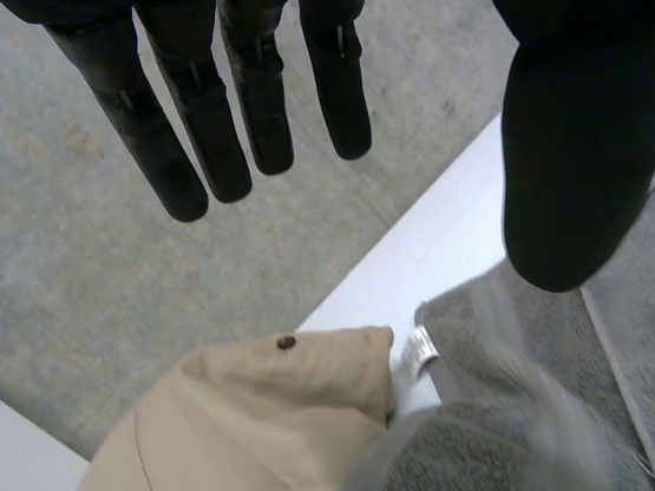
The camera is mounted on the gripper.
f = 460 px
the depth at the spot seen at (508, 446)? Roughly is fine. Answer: Approximately 214 millimeters.
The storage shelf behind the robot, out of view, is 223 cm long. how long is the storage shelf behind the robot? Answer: 223 cm
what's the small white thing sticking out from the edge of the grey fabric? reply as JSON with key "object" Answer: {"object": "label"}
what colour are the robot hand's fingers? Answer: black
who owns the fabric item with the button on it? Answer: can't tell from the photo
